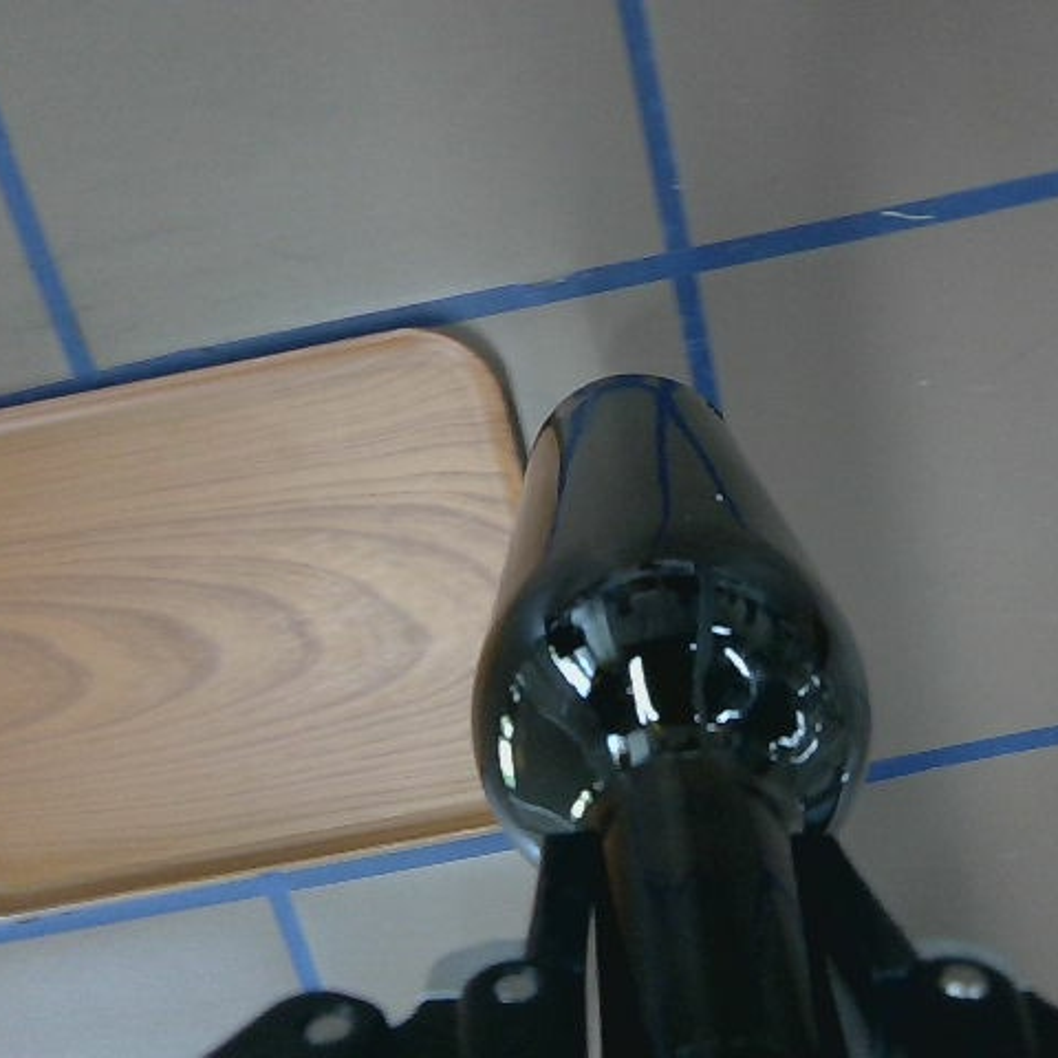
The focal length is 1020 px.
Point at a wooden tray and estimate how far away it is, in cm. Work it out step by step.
Position in the image: (199, 594)
Edges: (164, 379), (252, 869)
Apparent size = sqrt((252 - 164)^2 + (869 - 379)^2) = 498 px
Physical size: about 22.8 cm
Distance from the camera = focal length * physical size / apparent size = 1020 * 22.8 / 498 = 46.7 cm
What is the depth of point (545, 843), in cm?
14.5
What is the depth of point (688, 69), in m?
0.385
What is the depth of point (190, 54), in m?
0.379
